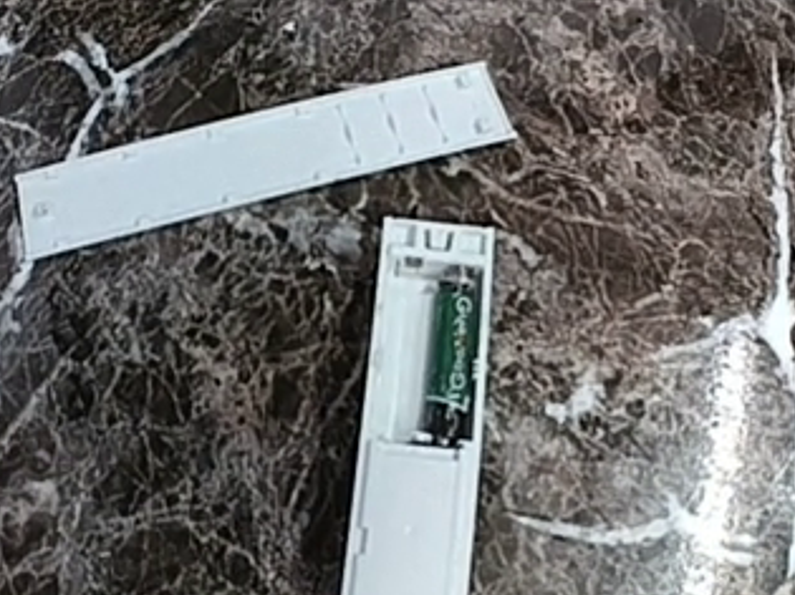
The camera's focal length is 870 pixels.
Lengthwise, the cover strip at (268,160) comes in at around 14.9 cm.
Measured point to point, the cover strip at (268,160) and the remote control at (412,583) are 12.7 cm apart.
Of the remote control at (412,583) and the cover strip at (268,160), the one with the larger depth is the cover strip.
